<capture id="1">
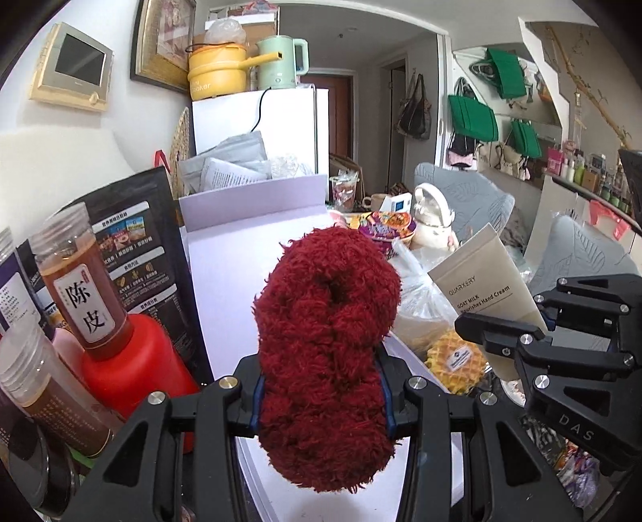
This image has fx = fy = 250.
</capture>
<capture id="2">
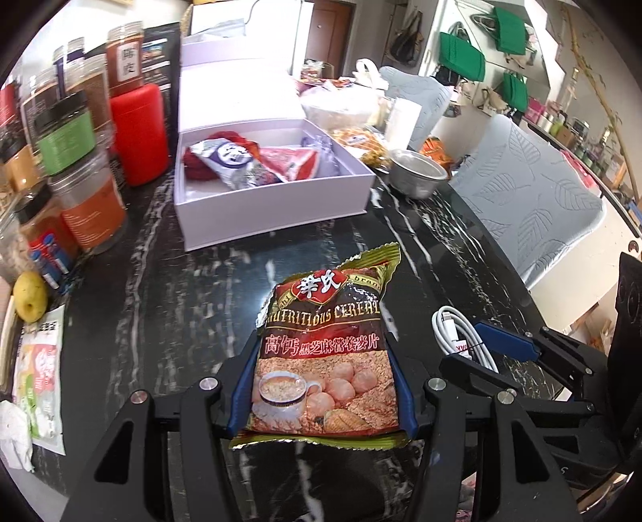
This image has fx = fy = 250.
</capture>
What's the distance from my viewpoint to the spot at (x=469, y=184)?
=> 23.1 in.
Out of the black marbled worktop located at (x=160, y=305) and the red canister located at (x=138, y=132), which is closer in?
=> The black marbled worktop.
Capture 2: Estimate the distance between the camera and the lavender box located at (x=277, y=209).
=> 9.8 in.
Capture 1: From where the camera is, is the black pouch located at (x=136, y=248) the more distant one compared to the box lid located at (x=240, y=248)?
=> No.
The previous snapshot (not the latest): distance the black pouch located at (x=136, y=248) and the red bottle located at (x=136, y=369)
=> 5.3 in.
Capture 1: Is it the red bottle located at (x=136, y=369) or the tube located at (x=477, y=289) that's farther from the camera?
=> The red bottle.
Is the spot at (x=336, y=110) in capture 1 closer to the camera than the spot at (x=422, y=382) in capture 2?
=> No.
